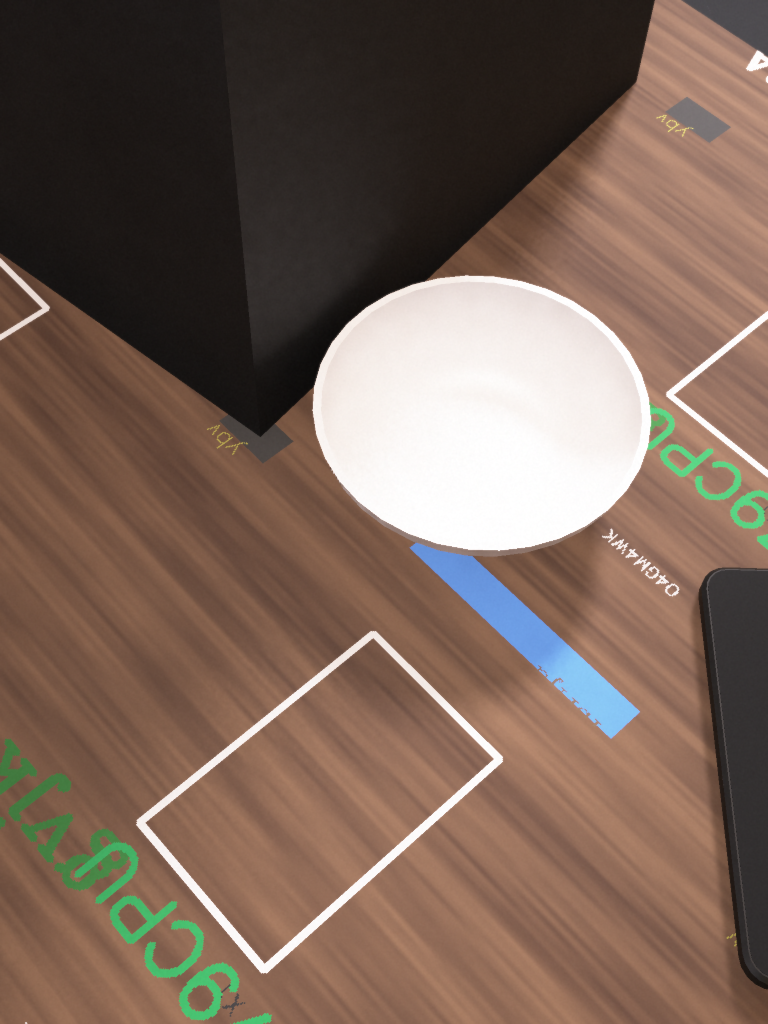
The spot at pixel <338, 301> is how far from the camera? (Unit: cm) 51.4
If I'm looking through this camera, how far away is the bowl at <481, 415>? (Unit: cm) 52.9
What distance separates the spot at pixel <162, 593> from the bowl at <481, 415>? (Unit: cm) 13.9
Depth to the spot at pixel <443, 197>, please. (Unit: cm) 53.7
how far is the spot at pixel <460, 187> from the spot at pixel <450, 351> in real life
(Unit: cm) 6.6
Depth to the spot at pixel <460, 187>, please. (Unit: cm) 54.4
How far apart are the spot at pixel <517, 226> and the spot at pixel <338, 301> in real space, point to point? (Unit: cm) 11.2
How far from the camera would you say the spot at pixel <162, 593> is? (Unit: cm) 49.0
